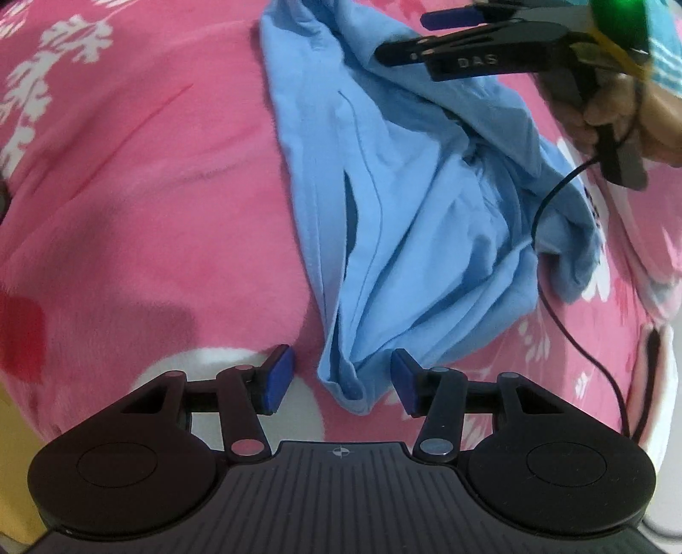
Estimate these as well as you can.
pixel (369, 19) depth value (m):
0.16
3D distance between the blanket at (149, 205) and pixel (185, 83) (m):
0.07
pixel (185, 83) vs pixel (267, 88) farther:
pixel (267, 88)
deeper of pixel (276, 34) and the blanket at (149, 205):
pixel (276, 34)
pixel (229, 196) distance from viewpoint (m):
0.15
